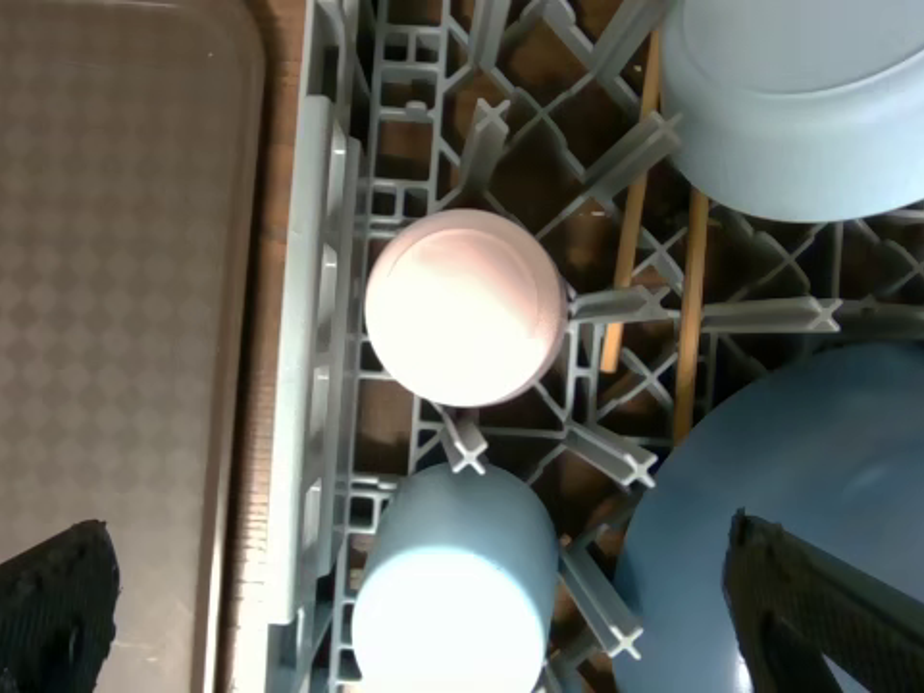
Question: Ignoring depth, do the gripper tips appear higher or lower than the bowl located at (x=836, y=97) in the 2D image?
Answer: Lower.

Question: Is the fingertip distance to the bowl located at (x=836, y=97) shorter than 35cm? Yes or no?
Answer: Yes.

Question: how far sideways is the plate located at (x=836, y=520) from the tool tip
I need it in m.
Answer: Right by 0.126m.

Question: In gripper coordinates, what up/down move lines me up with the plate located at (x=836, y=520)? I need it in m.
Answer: Down by 0.052m.

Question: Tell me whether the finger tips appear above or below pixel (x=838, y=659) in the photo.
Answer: Above.

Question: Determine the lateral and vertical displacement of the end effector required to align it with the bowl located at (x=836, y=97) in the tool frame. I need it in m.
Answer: Right by 0.121m and up by 0.062m.

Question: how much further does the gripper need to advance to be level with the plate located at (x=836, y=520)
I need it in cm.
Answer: 7.3cm.

